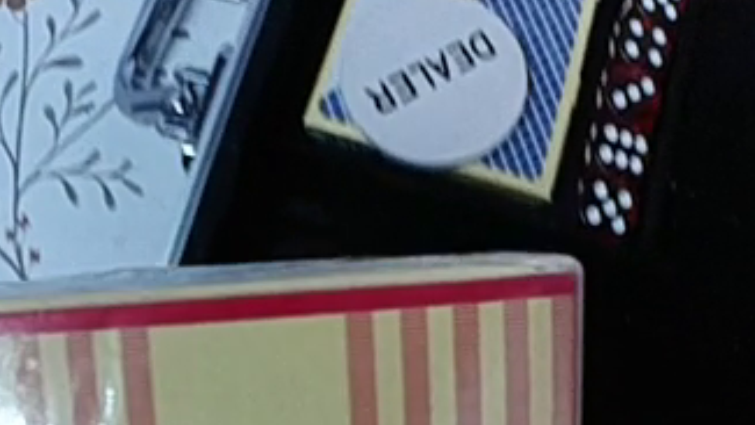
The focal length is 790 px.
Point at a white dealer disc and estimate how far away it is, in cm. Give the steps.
Pixel: (435, 80)
Edges: (340, 77), (526, 77)
Apparent size = 526 - 340 = 186 px
Actual size ≈ 4.6 cm
Depth = focal length · actual size / apparent size = 790 · 4.6 / 186 = 19.5 cm
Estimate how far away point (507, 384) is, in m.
0.071
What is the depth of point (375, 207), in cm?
19.7
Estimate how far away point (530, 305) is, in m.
0.071
